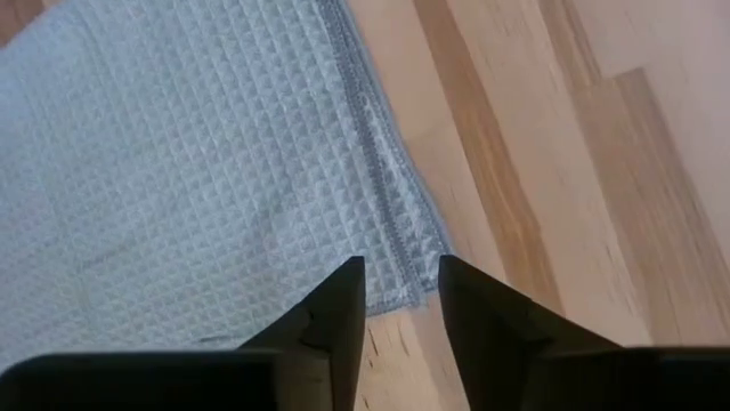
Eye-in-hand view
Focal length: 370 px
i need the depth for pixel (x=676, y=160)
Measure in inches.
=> About 5.1 in
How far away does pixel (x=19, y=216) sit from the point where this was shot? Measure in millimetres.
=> About 197 mm
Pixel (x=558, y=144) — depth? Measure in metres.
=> About 0.138 m
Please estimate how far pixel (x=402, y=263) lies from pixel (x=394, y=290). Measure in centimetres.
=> About 1.2 cm
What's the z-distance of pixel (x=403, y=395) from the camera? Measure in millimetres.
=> About 163 mm
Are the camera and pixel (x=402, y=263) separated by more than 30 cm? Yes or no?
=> No
